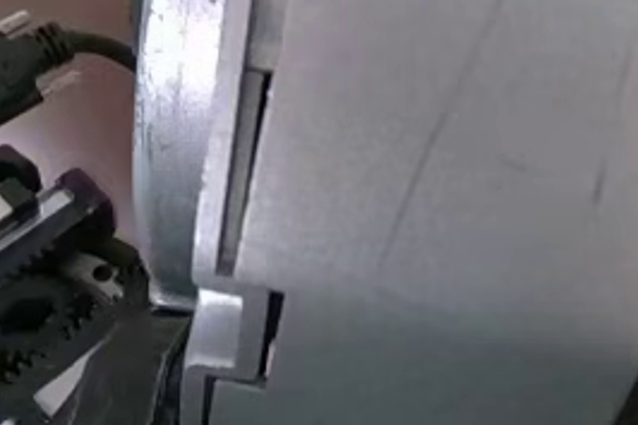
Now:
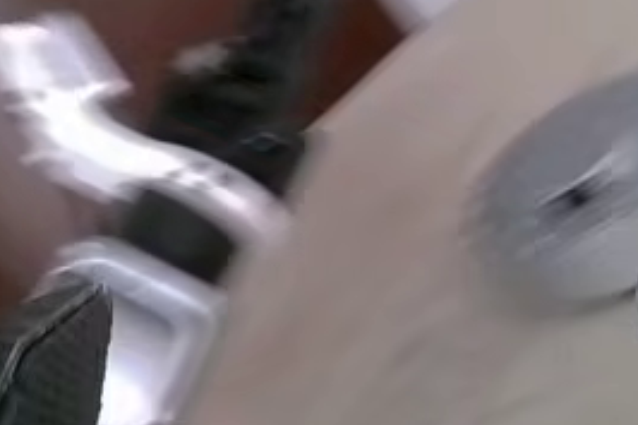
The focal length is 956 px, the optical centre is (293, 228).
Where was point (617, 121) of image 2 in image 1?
out of view
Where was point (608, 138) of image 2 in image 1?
out of view
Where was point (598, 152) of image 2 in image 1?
out of view
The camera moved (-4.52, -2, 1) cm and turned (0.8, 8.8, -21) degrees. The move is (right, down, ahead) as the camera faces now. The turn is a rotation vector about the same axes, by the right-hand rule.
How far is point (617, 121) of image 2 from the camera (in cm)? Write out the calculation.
Match in image 1: out of view, so can't triangulate
Depth by eye ≈ 34.5 cm
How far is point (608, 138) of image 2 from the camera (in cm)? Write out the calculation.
Match in image 1: out of view, so can't triangulate
Depth by eye ≈ 34.1 cm
